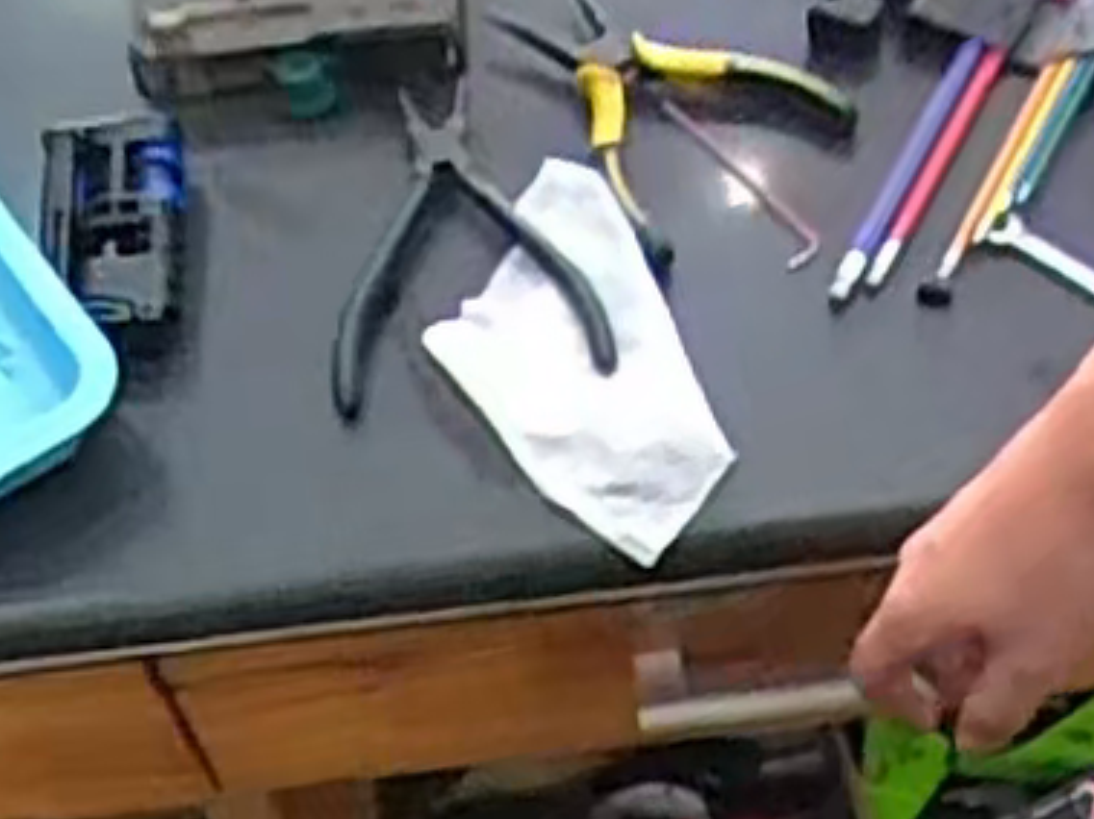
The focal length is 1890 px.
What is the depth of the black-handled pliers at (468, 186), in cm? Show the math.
Opposite edges: (461, 97), (343, 423)
True size across the view: about 13.9 cm
Apparent size = sqrt((461 - 343)^2 + (423 - 97)^2) = 347 px
Depth = focal length * true size / apparent size = 1890 * 13.9 / 347 = 75.7 cm
